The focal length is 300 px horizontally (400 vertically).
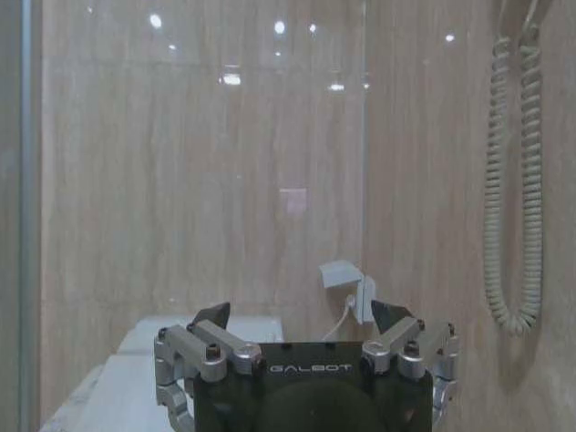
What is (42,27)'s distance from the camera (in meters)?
0.97

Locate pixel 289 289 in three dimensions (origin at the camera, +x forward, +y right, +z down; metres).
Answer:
(0.960, 0.006, 0.179)

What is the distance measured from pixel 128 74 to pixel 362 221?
85.6 centimetres

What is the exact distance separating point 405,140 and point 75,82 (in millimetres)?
1043

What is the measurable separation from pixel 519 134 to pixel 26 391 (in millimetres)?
1315

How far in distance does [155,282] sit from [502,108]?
0.95m

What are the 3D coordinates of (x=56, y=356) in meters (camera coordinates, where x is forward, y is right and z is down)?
(0.919, -0.727, 0.332)

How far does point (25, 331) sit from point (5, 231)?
24.0 cm

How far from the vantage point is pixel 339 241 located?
37.64 inches

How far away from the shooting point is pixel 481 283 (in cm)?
40.6

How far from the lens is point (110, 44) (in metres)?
0.98

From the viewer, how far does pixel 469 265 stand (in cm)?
43.3

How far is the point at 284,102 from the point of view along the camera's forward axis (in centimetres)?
99.3

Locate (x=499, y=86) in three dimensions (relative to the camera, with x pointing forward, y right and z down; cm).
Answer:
(37.6, 27.4, -12.6)

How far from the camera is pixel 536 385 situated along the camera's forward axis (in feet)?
1.02

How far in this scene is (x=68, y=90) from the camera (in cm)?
98.2

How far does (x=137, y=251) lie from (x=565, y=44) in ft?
3.40

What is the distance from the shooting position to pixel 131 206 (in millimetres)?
967
